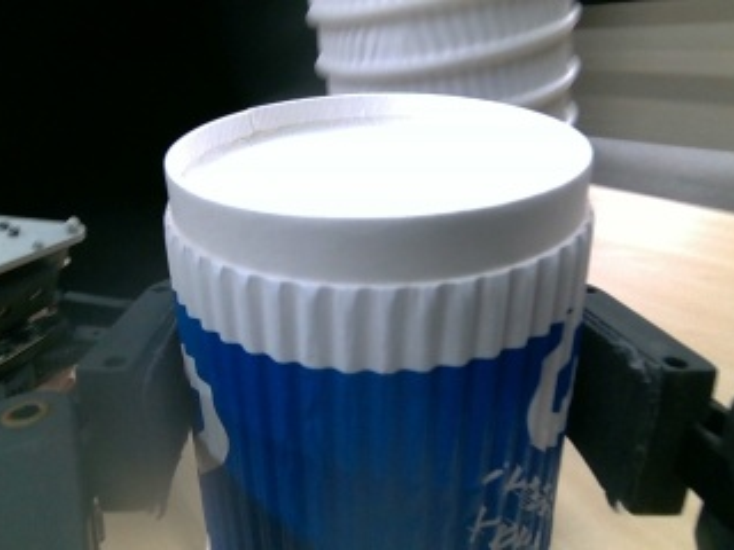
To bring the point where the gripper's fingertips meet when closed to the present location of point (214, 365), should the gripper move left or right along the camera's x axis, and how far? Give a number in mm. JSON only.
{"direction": "left", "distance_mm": 19}

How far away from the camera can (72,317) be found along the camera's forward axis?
0.807 ft

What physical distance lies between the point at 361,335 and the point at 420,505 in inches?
1.02

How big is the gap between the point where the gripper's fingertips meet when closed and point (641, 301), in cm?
35.6

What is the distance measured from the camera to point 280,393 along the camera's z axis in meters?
0.060

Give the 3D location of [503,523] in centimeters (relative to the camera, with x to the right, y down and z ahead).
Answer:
(1.9, 3.5, 7.2)

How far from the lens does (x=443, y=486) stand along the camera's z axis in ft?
0.213

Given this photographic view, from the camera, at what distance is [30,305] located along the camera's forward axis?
0.225 metres

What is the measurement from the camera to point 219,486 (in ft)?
0.240

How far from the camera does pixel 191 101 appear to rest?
1.074 m

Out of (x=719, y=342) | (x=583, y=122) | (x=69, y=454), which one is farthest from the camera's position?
(x=583, y=122)

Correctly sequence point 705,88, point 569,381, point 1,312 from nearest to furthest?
point 569,381 < point 1,312 < point 705,88

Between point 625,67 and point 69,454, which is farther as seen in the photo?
point 625,67

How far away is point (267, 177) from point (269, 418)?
1.22 inches

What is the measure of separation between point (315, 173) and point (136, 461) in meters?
0.047

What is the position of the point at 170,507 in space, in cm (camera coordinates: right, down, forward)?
(-12.4, 14.7, 30.3)

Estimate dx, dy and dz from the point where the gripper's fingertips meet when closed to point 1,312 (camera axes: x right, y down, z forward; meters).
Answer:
(-0.163, 0.011, 0.097)

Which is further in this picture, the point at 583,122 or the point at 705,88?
the point at 583,122

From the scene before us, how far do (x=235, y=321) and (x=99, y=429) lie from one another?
1.05 inches

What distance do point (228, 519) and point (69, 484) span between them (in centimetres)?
3.0

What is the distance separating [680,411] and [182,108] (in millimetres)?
1155

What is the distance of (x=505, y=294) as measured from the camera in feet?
0.192

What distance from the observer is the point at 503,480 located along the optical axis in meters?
0.069

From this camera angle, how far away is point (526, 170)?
0.216 feet

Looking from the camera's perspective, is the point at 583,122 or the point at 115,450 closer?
the point at 115,450

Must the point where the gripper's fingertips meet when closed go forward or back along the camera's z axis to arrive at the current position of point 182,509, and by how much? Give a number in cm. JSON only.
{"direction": "forward", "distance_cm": 18.8}

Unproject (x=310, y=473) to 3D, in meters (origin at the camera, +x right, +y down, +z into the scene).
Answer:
(-0.007, 0.025, 0.063)
